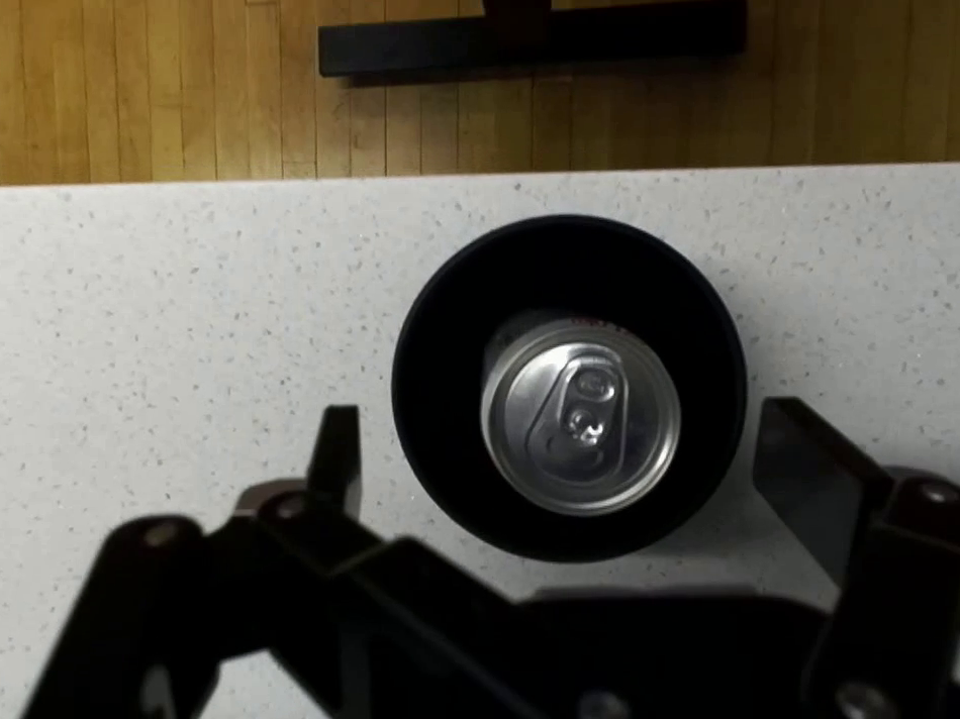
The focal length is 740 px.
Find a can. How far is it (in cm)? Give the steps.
Pixel: (581, 412)
Edge pixels: (480, 404), (680, 426)
Apparent span = √((680 - 480)² + (426 - 404)²) = 201 px
True span ≈ 6.5 cm
Distance = focal length · true span / apparent span = 740 · 6.5 / 201 = 23.9 cm
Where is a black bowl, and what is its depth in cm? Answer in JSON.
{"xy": [568, 263], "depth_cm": 29.1}
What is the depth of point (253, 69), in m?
1.223
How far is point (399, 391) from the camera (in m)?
0.277
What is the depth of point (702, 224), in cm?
30.8
